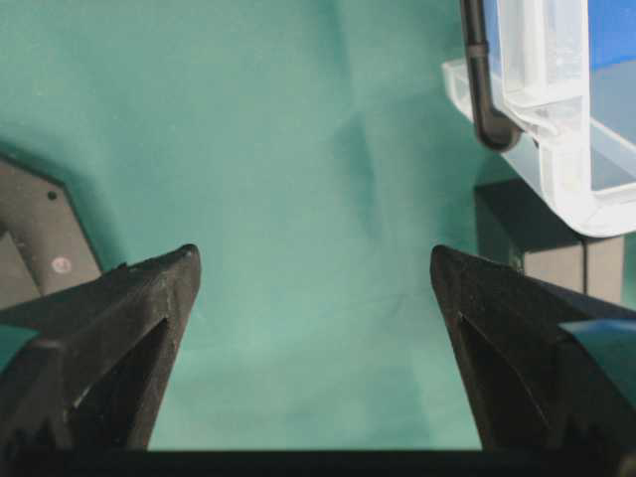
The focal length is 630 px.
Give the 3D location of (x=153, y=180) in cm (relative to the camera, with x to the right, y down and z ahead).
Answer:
(-9.5, -3.3, 39.0)

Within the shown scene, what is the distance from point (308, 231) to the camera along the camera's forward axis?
414mm

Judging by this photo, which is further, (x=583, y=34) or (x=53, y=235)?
(x=53, y=235)

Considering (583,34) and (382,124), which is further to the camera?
(382,124)

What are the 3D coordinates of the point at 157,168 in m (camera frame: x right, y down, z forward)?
(-0.092, -0.040, 0.387)

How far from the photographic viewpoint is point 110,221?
400 millimetres

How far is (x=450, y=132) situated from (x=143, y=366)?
0.982 feet

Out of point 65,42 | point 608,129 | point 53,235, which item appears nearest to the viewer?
point 608,129

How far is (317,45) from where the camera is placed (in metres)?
0.362

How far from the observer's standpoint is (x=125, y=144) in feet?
1.242

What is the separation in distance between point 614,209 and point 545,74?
0.062 m

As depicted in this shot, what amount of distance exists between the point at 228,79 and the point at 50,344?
0.949 feet

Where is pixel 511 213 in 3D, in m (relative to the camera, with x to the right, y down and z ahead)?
(0.122, -0.012, 0.378)

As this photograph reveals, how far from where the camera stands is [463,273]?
0.134 metres

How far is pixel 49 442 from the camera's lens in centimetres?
9.2

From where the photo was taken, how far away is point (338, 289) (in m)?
0.437

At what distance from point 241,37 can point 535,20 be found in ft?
0.625

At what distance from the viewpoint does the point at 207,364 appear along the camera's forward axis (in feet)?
1.502

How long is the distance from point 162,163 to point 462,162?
0.188 meters

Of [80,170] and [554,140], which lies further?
[80,170]

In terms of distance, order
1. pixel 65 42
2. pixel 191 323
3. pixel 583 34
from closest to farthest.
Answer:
1. pixel 583 34
2. pixel 65 42
3. pixel 191 323

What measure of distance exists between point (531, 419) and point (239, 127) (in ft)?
0.940

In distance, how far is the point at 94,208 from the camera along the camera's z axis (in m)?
0.395
